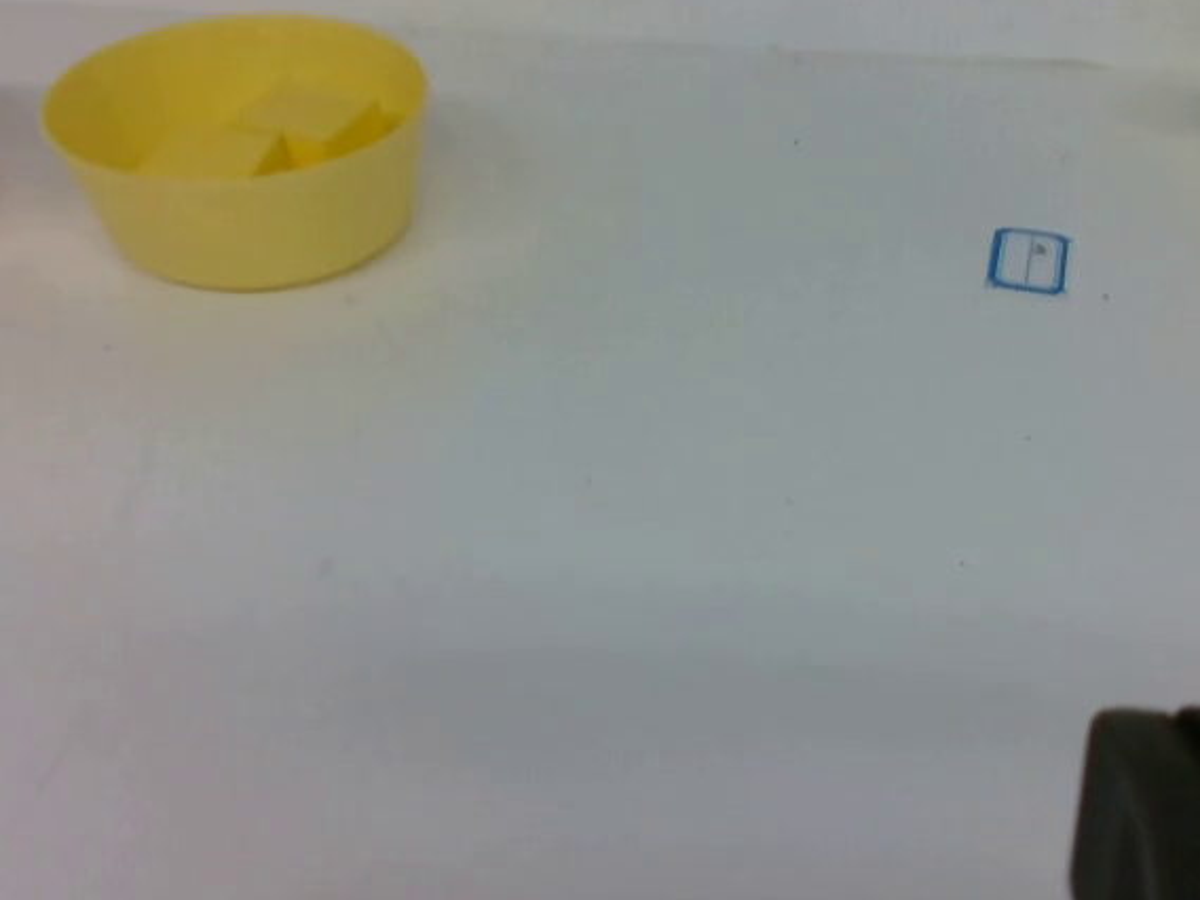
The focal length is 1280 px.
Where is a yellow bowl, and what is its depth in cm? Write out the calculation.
Location: (244, 229)
Endpoints: (62, 153), (419, 153)
Span in pixels = 419 - 62 = 357 px
Physical span ≈ 11.4 cm
Distance from the camera = focal length × physical span / span in pixels = 1280 × 11.4 / 357 = 40.9 cm
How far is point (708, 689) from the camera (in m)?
0.32
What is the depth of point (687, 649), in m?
0.33
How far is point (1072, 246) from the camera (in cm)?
47.8
